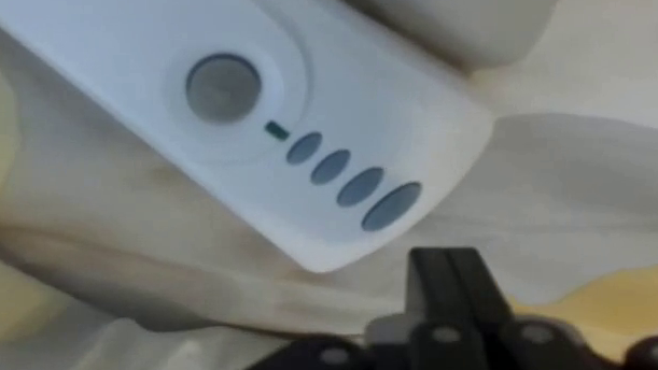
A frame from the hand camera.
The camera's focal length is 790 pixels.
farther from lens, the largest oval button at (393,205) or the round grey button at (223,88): the largest oval button
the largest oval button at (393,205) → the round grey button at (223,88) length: 52 mm
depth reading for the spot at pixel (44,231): 193 mm
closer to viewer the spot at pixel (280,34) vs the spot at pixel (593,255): the spot at pixel (280,34)
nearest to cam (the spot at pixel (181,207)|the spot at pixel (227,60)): the spot at pixel (227,60)
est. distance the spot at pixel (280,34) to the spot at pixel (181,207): 60 mm
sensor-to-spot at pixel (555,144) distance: 195 mm
